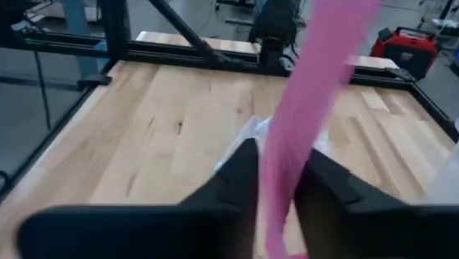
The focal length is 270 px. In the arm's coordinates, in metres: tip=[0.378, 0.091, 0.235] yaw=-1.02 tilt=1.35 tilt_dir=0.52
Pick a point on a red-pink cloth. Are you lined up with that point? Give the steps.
Red-pink cloth: at (292, 141)
Going straight down, the gripper lands: below the image
Offset right in the image ≈ 0.002 m
Offset up in the image ≈ -0.012 m, ignoring height (the point only appears above the landing spot because of the viewpoint)
Image right, in the arm's axes = (cos(yaw), sin(yaw)) = (cos(-1.02), sin(-1.02)) = (0.523, -0.852)
Image up, in the arm's axes = (-sin(yaw), cos(yaw)) = (0.852, 0.523)
Move = offset right × image right + offset up × image up = 0.002 × (0.523, -0.852) + (-0.012) × (0.852, 0.523) = (-0.009, -0.008) m
Goal = tip + move = (0.378, 0.091) + (-0.009, -0.008) = (0.369, 0.083) m
Distance to move = √((-0.009)² + (-0.008)²) = 0.012 m
Lined up (within 0.02 m)? 0.012 < 0.02, so yes
